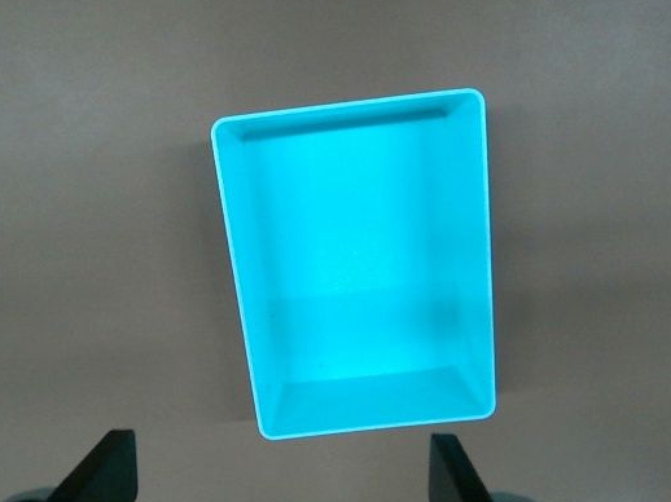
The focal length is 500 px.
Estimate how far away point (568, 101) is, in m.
0.521
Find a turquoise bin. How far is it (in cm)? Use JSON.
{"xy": [356, 205], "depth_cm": 54.5}
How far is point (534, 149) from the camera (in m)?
0.532
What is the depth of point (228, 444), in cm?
61.5
